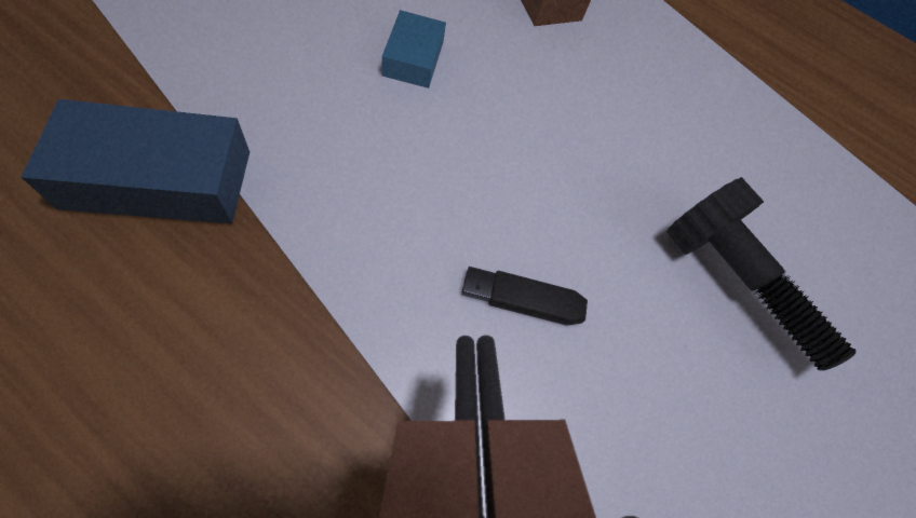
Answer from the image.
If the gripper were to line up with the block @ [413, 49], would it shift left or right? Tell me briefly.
It's left for the block @ [413, 49].
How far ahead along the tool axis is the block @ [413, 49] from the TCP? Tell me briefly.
Roughly 5.7 inches.
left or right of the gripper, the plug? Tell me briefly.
From what I can see, right.
